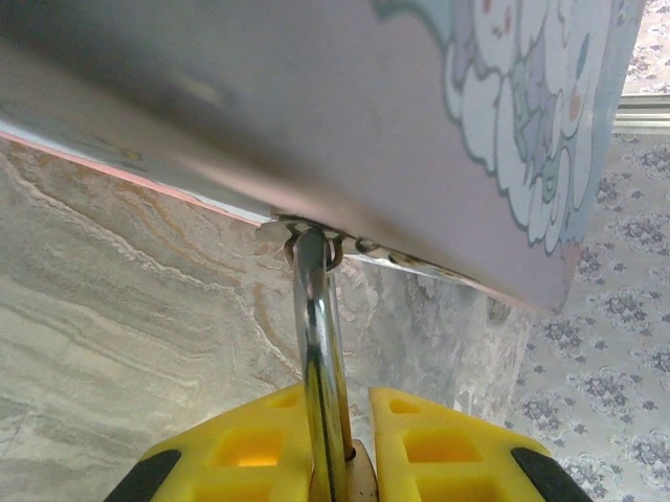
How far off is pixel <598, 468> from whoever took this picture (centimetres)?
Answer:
Pixel <598, 468> sits about 51.4 centimeters away.
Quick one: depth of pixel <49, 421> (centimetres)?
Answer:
Close to 8.3 centimeters.
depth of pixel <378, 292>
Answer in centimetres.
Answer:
18.4 centimeters or so.
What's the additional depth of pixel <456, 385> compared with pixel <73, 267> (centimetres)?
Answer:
Around 22.9 centimeters, I think.
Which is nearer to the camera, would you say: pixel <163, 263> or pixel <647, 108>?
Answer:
Pixel <163, 263> is closest.
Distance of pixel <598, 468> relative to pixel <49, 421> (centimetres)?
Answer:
That's roughly 62.6 centimeters.
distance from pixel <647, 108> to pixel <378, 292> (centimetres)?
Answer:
Just about 66.3 centimeters.
